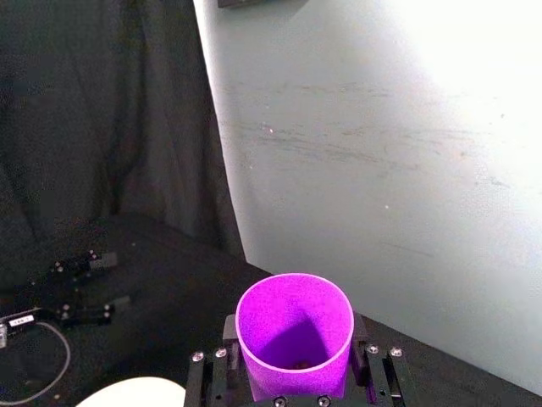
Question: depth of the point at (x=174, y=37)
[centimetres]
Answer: The distance between the camera and the point at (x=174, y=37) comes out to 83 cm.

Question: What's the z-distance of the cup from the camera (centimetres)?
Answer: The distance between the camera and the cup comes out to 17 cm.

